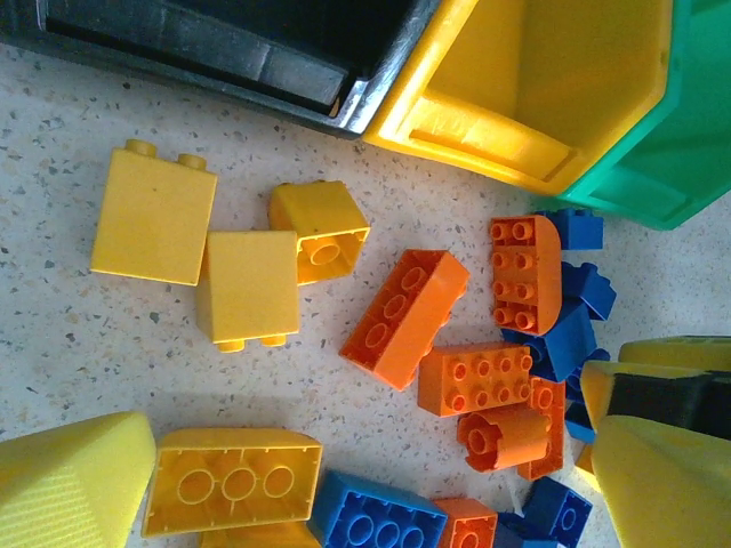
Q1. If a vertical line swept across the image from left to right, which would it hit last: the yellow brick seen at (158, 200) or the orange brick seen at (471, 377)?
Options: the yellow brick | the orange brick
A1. the orange brick

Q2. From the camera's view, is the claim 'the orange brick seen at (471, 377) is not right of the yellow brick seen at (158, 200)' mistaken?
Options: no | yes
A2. yes

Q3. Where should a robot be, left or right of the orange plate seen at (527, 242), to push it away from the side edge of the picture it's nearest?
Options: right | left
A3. right

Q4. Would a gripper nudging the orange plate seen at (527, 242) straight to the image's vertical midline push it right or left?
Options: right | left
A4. left

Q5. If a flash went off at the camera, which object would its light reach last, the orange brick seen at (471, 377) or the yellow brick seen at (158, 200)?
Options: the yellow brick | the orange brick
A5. the orange brick

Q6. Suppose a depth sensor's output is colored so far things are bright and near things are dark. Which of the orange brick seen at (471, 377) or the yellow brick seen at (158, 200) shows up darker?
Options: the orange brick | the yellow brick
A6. the yellow brick

